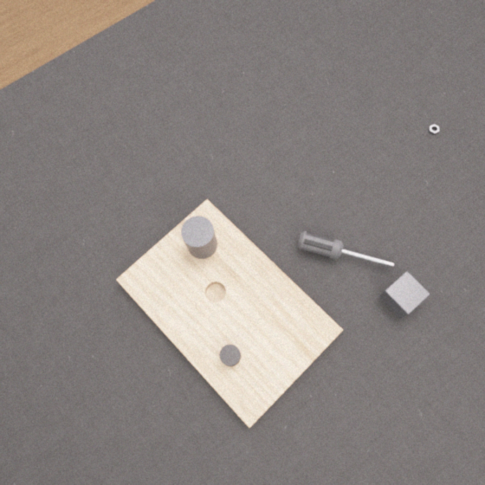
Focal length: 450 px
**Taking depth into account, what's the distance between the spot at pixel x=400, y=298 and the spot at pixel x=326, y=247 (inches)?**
About 3.3 inches.

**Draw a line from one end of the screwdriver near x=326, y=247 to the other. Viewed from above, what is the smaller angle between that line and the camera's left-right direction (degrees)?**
About 17 degrees.

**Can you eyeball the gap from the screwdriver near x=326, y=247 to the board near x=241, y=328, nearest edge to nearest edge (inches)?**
About 1.2 inches.

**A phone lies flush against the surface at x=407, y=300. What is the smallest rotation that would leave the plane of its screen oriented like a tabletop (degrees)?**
About 0 degrees.

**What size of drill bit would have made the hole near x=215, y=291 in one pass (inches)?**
About 0.8 inches.

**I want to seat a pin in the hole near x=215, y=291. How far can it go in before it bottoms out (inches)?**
About 0.4 inches.

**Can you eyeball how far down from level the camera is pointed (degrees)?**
About 71 degrees.

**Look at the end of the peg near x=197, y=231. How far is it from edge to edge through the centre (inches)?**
About 1.2 inches.

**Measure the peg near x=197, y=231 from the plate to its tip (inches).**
About 1.6 inches.

